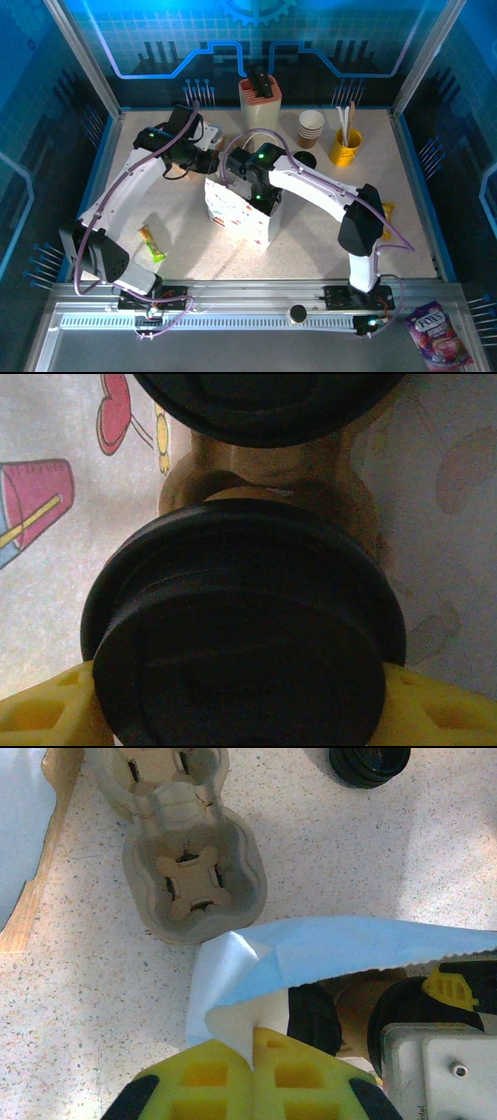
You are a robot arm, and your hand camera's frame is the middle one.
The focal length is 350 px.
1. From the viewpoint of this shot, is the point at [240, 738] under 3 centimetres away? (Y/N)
N
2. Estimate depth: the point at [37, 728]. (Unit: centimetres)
I'd say 6.9 centimetres.
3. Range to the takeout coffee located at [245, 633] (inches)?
The camera is 2.8 inches from the takeout coffee located at [245, 633].
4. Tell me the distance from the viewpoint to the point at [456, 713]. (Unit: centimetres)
About 7.2 centimetres from the camera.
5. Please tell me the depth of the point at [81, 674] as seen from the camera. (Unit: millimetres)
It's roughly 83 millimetres from the lens.
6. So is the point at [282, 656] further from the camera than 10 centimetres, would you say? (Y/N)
N
